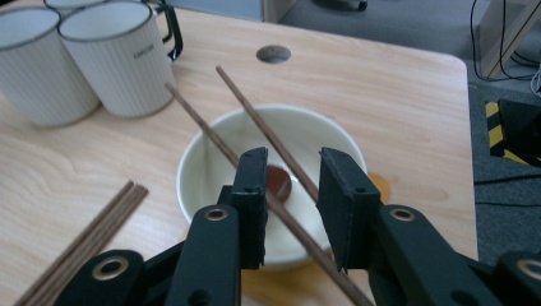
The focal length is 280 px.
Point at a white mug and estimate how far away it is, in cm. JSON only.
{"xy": [128, 43], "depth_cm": 25.1}
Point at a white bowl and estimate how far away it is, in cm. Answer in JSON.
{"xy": [306, 131], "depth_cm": 21.8}
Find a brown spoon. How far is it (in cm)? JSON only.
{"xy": [278, 179], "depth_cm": 22.6}
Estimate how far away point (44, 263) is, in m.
0.211
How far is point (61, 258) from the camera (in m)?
0.211
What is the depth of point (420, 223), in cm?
6.6
